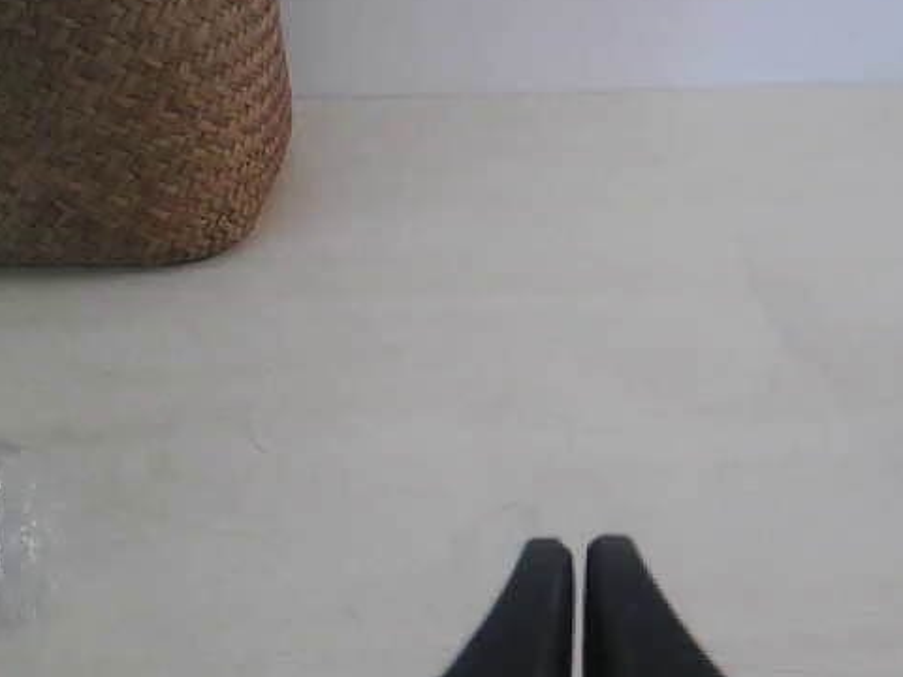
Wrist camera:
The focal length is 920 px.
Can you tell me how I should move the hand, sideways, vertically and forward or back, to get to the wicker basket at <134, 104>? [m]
0.19m to the left; 0.03m up; 0.32m forward
